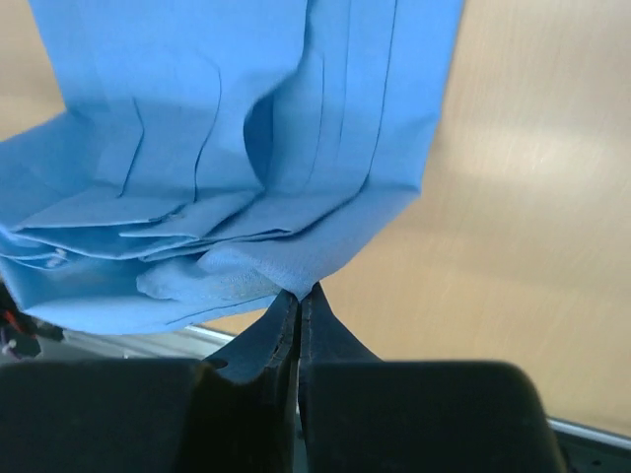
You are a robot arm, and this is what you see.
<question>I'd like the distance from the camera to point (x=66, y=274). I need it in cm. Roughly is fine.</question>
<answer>20</answer>
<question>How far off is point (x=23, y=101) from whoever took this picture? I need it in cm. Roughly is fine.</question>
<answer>30</answer>
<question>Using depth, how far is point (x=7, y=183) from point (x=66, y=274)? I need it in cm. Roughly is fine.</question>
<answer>7</answer>
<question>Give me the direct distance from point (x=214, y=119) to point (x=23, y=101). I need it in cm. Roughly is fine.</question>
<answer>17</answer>
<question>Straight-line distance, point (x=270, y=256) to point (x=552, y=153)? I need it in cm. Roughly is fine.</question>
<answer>17</answer>
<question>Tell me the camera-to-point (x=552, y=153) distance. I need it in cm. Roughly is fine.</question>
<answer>22</answer>
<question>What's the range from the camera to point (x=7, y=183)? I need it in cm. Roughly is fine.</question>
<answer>21</answer>
